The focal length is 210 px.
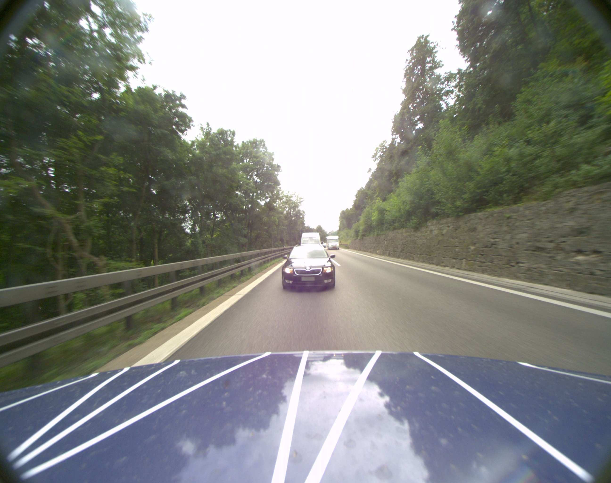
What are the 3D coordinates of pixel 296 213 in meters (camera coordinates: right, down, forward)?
(-3.03, -8.86, 62.59)

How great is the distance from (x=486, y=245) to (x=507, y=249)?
92cm

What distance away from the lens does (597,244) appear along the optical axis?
5.23m

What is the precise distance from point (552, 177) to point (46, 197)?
16063 mm

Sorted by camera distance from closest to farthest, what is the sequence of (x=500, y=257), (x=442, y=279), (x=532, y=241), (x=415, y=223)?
(x=532, y=241) < (x=500, y=257) < (x=442, y=279) < (x=415, y=223)

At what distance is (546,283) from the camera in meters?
6.10

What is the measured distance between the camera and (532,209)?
7.01 metres

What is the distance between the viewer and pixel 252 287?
26.8ft

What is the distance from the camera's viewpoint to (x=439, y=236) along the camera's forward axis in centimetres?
1187

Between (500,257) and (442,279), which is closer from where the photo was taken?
(500,257)

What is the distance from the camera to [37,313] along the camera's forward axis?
2.51m

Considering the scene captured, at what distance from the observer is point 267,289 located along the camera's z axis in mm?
7738

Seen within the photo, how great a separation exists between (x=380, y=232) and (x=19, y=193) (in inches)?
897

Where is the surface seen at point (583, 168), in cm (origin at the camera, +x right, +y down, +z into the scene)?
(735, -200, 569)

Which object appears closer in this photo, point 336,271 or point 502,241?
point 502,241

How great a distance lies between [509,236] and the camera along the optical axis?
762 cm

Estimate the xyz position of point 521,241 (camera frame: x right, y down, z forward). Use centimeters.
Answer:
(717, -9, 715)

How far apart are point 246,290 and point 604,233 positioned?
9.86m

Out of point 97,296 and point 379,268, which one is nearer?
point 97,296

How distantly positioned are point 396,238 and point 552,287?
12066 millimetres

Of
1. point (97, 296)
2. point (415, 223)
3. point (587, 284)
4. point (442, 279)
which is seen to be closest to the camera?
point (97, 296)

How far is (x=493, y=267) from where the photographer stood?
26.2 feet

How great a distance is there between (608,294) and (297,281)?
23.9 feet
